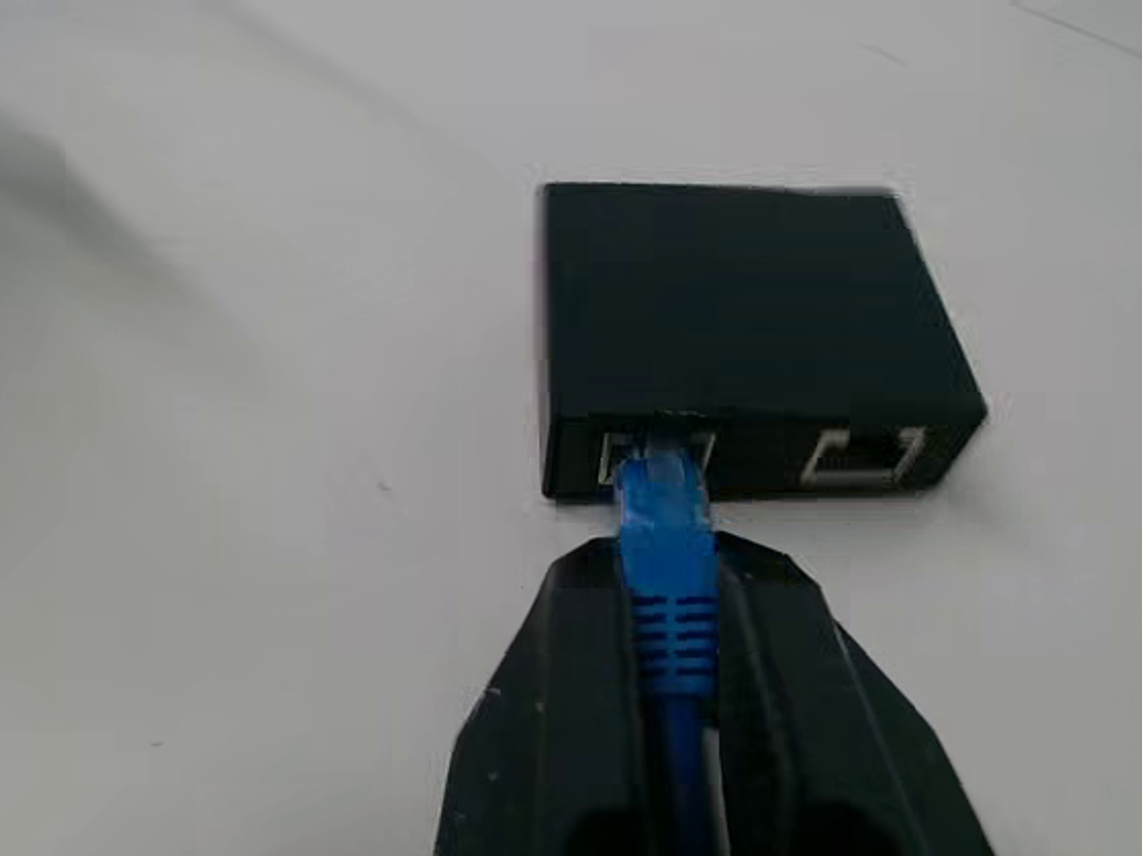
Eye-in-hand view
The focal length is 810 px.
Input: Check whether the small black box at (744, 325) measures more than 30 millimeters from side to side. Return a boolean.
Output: true
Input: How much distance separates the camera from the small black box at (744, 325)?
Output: Around 10.9 centimeters.
